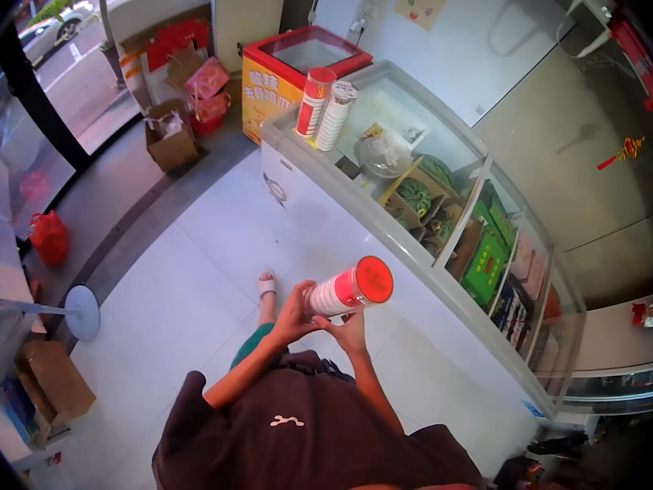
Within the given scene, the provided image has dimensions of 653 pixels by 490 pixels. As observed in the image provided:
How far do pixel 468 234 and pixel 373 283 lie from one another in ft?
3.480

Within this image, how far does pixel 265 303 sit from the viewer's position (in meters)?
1.417

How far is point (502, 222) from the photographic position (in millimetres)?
1135

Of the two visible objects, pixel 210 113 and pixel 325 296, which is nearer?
pixel 325 296

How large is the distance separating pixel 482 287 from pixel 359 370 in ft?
2.631

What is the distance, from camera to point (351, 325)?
50.2 centimetres

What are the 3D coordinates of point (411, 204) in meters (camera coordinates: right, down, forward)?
(0.405, -0.195, 1.149)

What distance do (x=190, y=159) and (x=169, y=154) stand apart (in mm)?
179

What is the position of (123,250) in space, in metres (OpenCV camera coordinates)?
(-1.364, 0.039, 1.280)

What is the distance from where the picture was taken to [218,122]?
1672 millimetres

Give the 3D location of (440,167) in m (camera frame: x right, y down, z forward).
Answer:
(0.631, -0.428, 1.240)

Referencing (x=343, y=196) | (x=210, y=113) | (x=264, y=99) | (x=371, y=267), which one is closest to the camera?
(x=371, y=267)

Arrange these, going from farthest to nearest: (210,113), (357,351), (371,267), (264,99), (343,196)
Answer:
1. (210,113)
2. (264,99)
3. (343,196)
4. (357,351)
5. (371,267)

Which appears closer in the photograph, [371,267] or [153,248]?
[371,267]

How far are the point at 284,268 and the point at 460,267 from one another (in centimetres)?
98.8

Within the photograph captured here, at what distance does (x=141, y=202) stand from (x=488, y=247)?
83.18 inches

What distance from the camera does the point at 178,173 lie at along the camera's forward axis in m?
1.487

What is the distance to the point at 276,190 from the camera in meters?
1.175

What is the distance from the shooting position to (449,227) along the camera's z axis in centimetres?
115.0

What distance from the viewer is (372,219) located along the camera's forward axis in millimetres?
870

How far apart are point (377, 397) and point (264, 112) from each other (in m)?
1.519

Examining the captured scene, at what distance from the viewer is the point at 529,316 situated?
119.5cm
